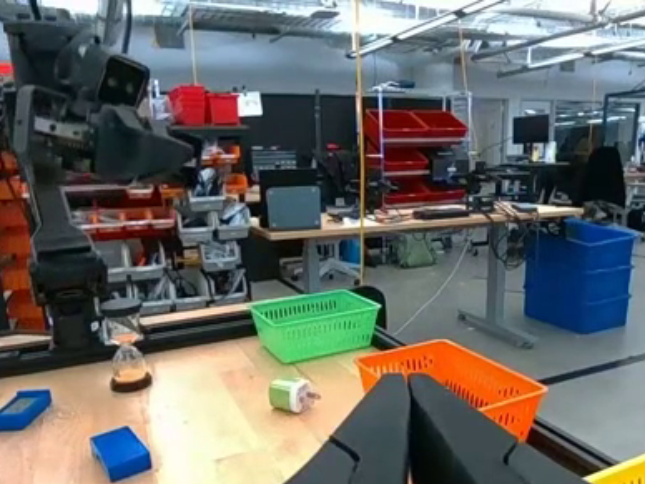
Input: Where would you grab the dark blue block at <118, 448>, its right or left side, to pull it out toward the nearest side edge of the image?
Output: left
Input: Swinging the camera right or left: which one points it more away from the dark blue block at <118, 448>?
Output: right
